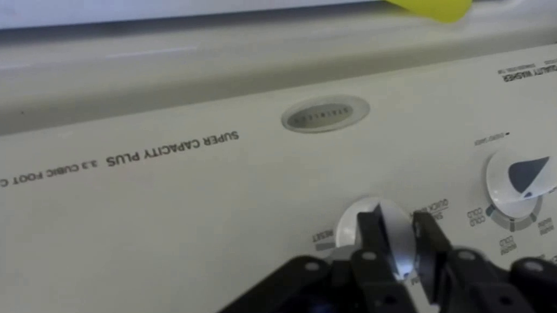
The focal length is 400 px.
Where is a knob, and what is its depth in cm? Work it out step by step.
Location: (521, 176)
Endpoints: (516, 217), (525, 157)
Size in the image = √((525 - 516)² + (217 - 157)²) = 61 px
Real size ≈ 3.4 cm
Depth = focal length × real size / size in the image = 400 × 3.4 / 61 = 22.3 cm
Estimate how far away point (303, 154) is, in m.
0.182
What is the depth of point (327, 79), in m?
0.229
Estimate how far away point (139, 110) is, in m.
0.185
